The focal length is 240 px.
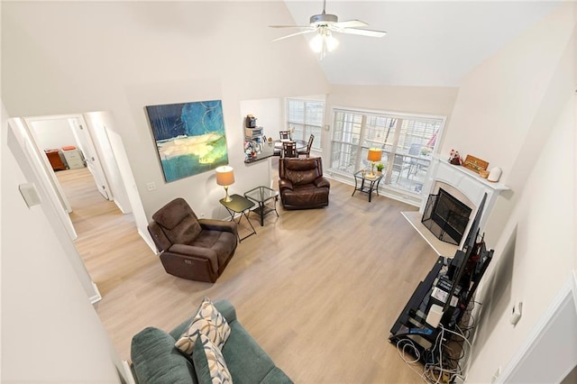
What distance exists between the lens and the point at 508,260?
2.69m

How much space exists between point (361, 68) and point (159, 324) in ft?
19.2

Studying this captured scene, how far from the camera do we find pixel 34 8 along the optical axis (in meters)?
2.37

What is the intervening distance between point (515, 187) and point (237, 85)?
4.61 metres

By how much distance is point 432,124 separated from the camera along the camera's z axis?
511 centimetres

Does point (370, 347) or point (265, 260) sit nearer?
point (370, 347)

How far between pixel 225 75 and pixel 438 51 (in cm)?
357

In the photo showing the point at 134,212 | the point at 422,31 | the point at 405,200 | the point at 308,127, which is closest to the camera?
the point at 422,31

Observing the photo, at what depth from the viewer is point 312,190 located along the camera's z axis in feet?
18.1

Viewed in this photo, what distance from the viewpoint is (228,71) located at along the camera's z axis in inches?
159

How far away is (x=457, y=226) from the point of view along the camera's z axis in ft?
14.0

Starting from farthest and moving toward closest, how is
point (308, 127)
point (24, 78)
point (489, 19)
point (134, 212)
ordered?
point (308, 127), point (134, 212), point (489, 19), point (24, 78)

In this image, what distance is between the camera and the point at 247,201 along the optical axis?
4.70m

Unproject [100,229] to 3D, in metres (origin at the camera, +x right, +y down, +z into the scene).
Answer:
(-3.79, 0.75, 4.74)

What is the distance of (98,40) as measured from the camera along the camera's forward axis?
2.77m

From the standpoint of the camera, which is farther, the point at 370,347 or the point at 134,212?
the point at 134,212

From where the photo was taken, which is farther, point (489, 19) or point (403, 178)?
point (403, 178)

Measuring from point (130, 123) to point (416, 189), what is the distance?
603cm

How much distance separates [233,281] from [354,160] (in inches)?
191

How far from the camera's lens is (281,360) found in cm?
264

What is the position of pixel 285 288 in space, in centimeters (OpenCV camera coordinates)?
(-5, 144, 352)

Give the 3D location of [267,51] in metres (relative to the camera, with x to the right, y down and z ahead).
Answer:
(-0.40, -2.62, 4.39)

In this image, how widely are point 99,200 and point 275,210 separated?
4.36 metres
